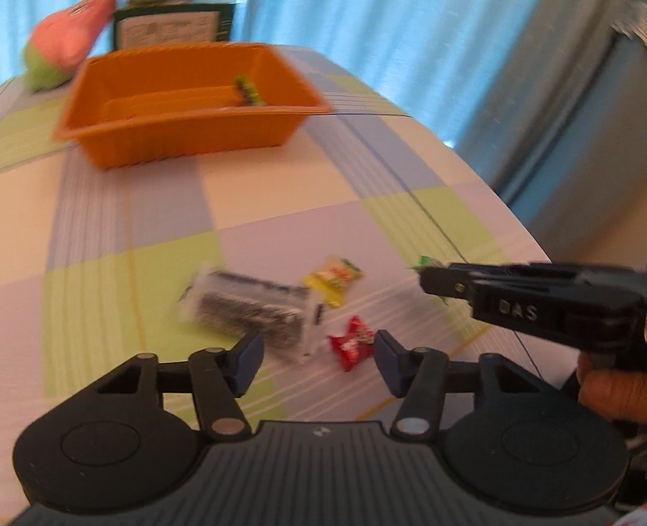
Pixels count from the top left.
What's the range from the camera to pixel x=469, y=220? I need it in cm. 34.5
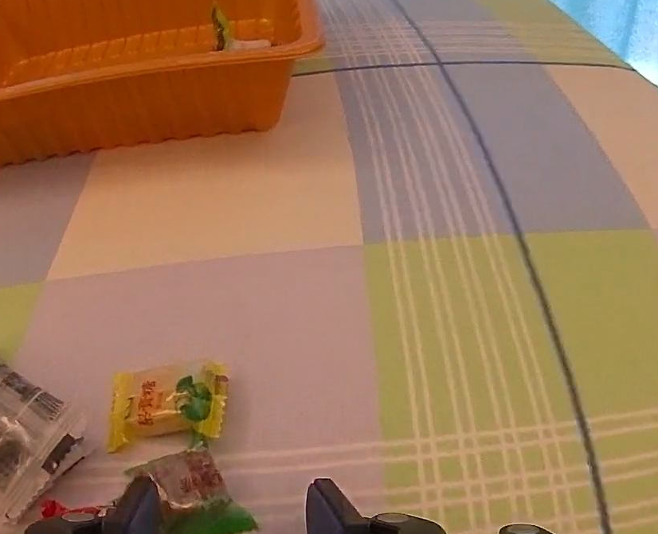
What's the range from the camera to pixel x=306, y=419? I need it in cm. 20.0
